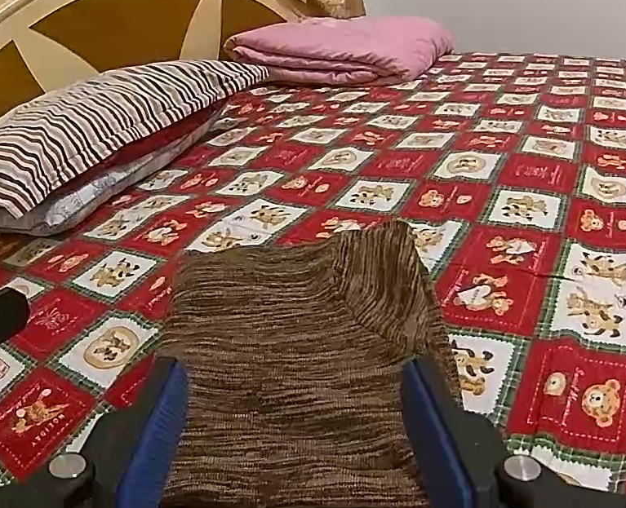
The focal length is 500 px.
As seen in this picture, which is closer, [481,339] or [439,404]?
[439,404]

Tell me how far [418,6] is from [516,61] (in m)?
0.968

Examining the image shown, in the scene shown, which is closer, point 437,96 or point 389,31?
point 437,96

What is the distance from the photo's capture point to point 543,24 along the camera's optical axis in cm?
179.6

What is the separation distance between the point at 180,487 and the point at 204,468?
0.74 inches

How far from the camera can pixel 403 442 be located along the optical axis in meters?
0.262

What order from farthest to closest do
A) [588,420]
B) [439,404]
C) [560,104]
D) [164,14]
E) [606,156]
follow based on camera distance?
[164,14] → [560,104] → [606,156] → [588,420] → [439,404]

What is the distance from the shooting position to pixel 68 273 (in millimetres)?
520

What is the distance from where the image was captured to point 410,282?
359 millimetres

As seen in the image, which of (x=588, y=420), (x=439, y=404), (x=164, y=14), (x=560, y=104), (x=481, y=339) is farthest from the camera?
(x=164, y=14)

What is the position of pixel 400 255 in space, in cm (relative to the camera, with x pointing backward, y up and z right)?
(-38.4, -0.1, 6.8)

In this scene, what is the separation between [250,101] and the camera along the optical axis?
114.7cm

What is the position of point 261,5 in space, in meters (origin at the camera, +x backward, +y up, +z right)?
(-1.425, 0.781, -0.157)

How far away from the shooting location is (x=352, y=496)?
0.781 ft

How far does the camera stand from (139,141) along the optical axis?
0.725 m

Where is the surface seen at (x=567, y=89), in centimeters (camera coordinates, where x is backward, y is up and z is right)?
(-89.4, 33.4, 52.9)

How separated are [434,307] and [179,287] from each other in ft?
0.658

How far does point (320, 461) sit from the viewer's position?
0.263 m

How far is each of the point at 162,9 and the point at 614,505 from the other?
1.336m

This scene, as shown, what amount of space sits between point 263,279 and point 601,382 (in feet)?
0.881

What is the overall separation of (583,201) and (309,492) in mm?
440

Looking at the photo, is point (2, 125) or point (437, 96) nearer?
point (2, 125)

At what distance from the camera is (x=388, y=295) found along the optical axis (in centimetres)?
36.7
